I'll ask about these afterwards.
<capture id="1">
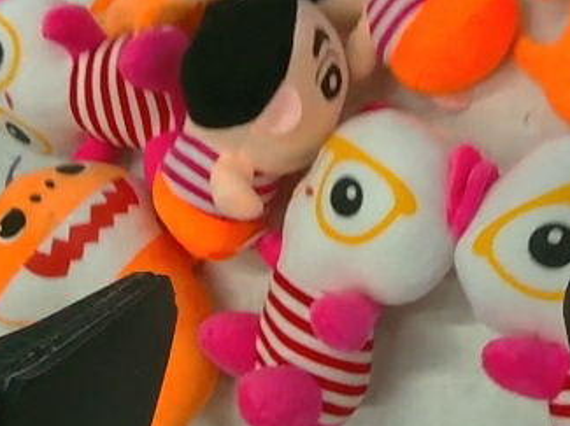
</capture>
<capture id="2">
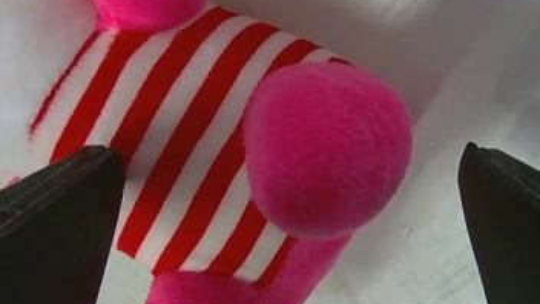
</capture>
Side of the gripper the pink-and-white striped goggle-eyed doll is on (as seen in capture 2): left
